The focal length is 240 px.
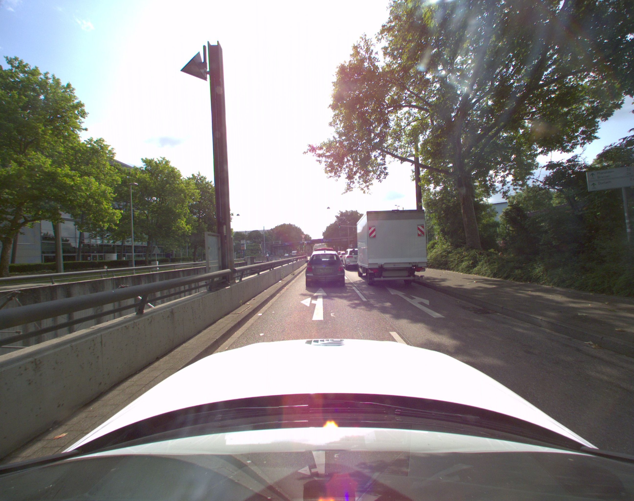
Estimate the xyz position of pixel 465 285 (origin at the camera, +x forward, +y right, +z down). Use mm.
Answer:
(8727, 5307, 1308)

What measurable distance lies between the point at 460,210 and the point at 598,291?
29.1 feet

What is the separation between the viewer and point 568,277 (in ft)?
24.2

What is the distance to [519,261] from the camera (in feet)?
31.9

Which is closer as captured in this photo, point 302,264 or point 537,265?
point 537,265

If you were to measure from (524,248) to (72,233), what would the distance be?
70.2 m

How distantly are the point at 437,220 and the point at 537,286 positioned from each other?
10.4 meters

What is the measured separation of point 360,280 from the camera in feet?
40.6

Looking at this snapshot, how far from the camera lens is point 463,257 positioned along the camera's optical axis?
12965 mm

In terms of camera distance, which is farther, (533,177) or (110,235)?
(110,235)

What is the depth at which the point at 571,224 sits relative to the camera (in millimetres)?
8363

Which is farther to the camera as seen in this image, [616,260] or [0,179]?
[0,179]

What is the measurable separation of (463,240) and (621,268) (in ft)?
29.2

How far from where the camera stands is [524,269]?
356 inches

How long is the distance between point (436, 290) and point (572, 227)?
4.82 m

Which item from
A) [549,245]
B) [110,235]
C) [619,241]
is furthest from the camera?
[110,235]

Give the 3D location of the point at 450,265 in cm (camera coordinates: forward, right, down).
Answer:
(1394, 761, 96)

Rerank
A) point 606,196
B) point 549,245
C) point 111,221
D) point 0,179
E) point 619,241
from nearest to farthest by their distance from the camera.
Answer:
1. point 619,241
2. point 606,196
3. point 549,245
4. point 0,179
5. point 111,221

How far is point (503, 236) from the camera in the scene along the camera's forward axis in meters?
11.3

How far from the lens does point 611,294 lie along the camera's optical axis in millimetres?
6032

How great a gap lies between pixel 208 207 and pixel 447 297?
43.0 metres

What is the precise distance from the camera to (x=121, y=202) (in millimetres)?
32285

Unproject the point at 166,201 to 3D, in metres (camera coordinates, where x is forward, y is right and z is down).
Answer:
(32.54, -21.23, -6.46)
